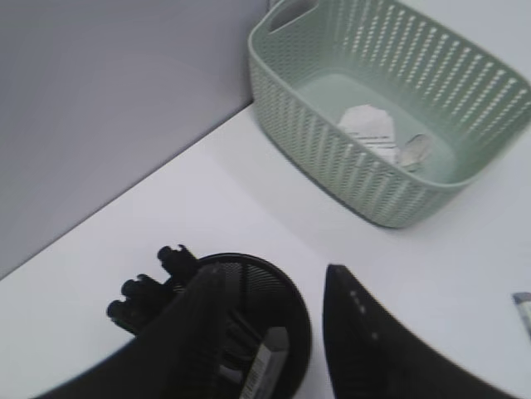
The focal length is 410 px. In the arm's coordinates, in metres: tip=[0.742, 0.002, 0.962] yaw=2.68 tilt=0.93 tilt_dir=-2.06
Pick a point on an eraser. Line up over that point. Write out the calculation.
Eraser: pixel (265, 366)
Going straight down, the gripper lands at: (264, 358)
Error right in the picture ≈ 0.001 m
Error up in the picture ≈ -0.003 m
Picture right, in the arm's axes = (cos(yaw), sin(yaw)) = (cos(2.68), sin(2.68)) = (-0.895, 0.445)
Picture up, in the arm's axes = (-sin(yaw), cos(yaw)) = (-0.445, -0.895)
Move = error right × picture right + error up × picture up = 0.001 × (-0.895, 0.445) + (-0.003) × (-0.445, -0.895) = (0.000, 0.003) m
New position = tip + move = (0.742, 0.002) + (0.000, 0.003) = (0.742, 0.005) m
Length of the move = √(0.000² + 0.003²) = 0.003 m
Lined up to begin with (within 0.02 m)? 0.003 < 0.02, so yes
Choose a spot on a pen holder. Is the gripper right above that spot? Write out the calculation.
Pen holder: pixel (286, 291)
Going straight down, the gripper lands at: (264, 358)
Error right in the picture ≈ 0.011 m
Error up in the picture ≈ 0.032 m
Picture right, in the arm's axes = (cos(yaw), sin(yaw)) = (cos(2.68), sin(2.68)) = (-0.895, 0.445)
Picture up, in the arm's axes = (-sin(yaw), cos(yaw)) = (-0.445, -0.895)
Move = error right × picture right + error up × picture up = 0.011 × (-0.895, 0.445) + 0.032 × (-0.445, -0.895) = (-0.024, -0.024) m
New position = tip + move = (0.742, 0.002) + (-0.024, -0.024) = (0.718, -0.022) m
Length of the move = √((-0.024)² + (-0.024)²) = 0.034 m
Lined up (within 0.02 m)? 0.034 ≥ 0.02, so no
